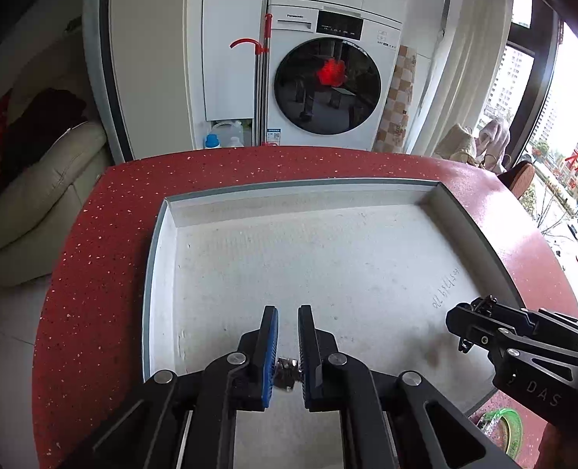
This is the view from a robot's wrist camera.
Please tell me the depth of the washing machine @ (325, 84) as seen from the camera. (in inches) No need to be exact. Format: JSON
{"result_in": 36}
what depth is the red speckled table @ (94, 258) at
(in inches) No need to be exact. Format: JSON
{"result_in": 7}
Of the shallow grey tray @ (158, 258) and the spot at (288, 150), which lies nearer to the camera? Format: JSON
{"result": "shallow grey tray @ (158, 258)"}
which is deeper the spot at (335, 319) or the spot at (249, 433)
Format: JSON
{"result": "spot at (335, 319)"}
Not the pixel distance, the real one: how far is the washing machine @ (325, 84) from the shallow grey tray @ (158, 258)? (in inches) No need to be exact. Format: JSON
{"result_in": 42}
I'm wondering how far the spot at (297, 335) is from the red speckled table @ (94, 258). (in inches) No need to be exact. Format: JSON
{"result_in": 8}
